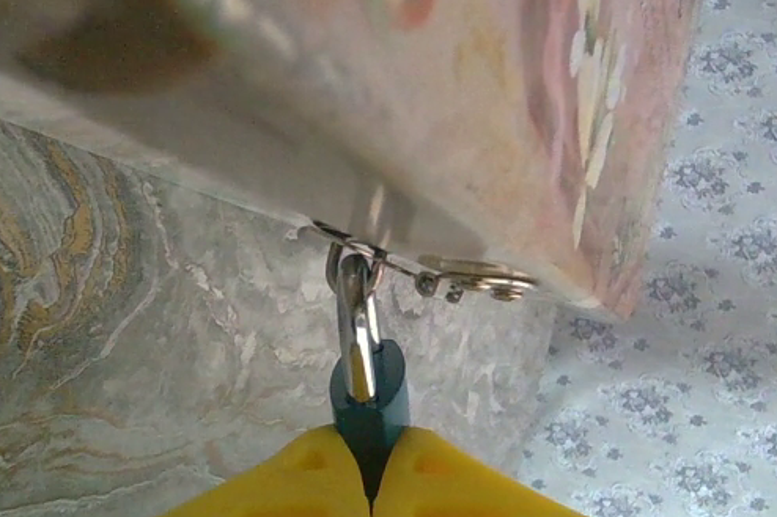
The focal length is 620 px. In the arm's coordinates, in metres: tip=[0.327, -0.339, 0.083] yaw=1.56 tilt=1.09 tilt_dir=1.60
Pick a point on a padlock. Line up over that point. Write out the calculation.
Padlock: pixel (368, 388)
Where the gripper would land: (79, 355)
Gap right in the picture ≈ 0.004 m
Gap up in the picture ≈ 0.012 m (measured in the arm's xy plane; from this camera angle, the point appears below the landing spot)
Picture right, in the arm's axes = (cos(yaw), sin(yaw)) = (cos(1.56), sin(1.56)) = (0.011, 1.000)
Picture up, in the arm's axes = (-sin(yaw), cos(yaw)) = (-1.000, 0.011)
Move = gap right × picture right + gap up × picture up = 0.004 × (0.011, 1.000) + 0.012 × (-1.000, 0.011) = (-0.012, 0.004) m
New position = tip + move = (0.327, -0.339) + (-0.012, 0.004) = (0.315, -0.335) m
Distance to move = √((-0.012)² + 0.004²) = 0.013 m
Lined up before the move (within 0.02 m)? 0.013 < 0.02, so yes
